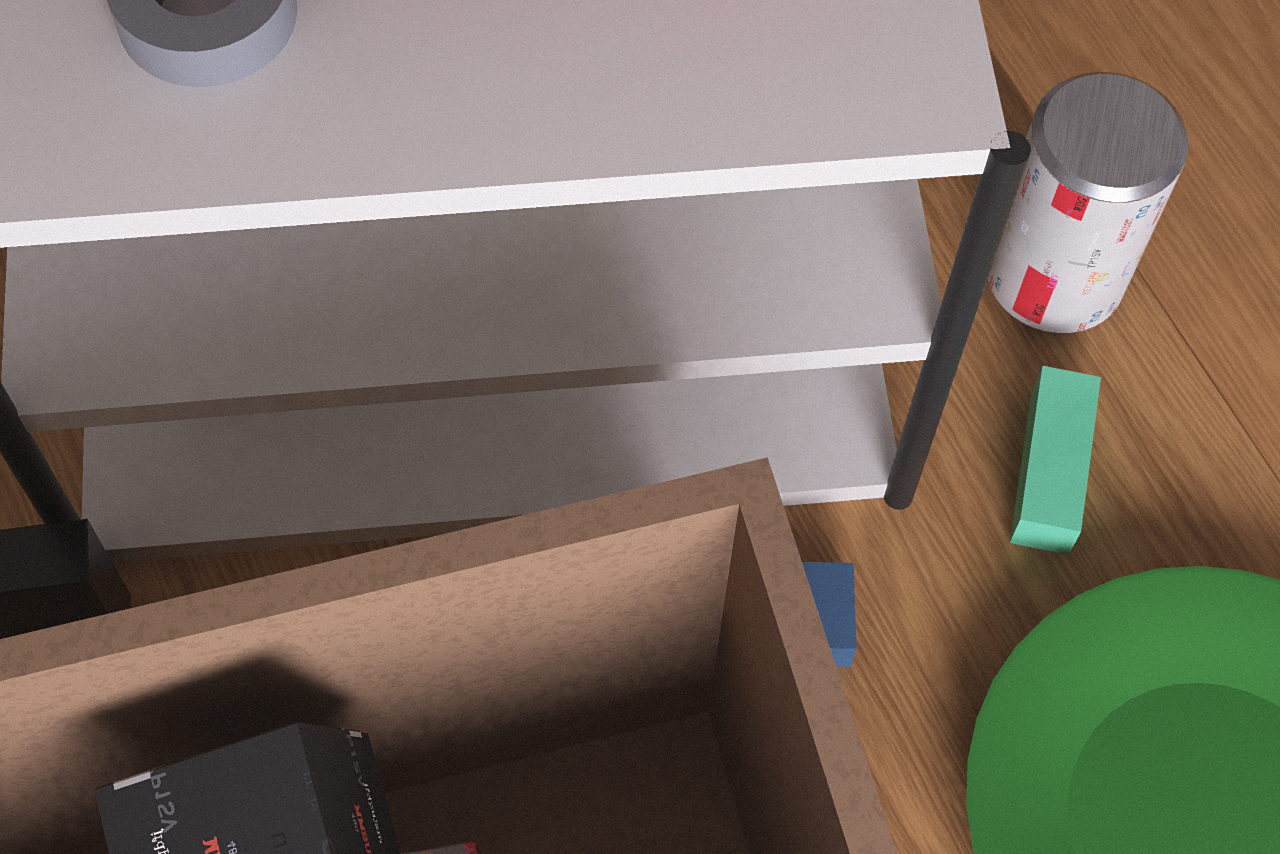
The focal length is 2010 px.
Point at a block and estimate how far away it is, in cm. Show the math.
Pixel: (1055, 460)
Opposite edges: (1043, 549), (1068, 371)
Apparent size = √((1068 − 1043)² + (549 − 371)²) = 180 px
Real size ≈ 8.2 cm
Distance from the camera = focal length × real size ÷ apparent size = 2010 × 8.2 ÷ 180 = 91.6 cm
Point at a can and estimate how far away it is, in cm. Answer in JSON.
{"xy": [1087, 200], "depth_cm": 84.1}
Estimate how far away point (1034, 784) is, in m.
0.838
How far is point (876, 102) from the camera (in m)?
0.665
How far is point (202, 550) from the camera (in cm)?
88.3
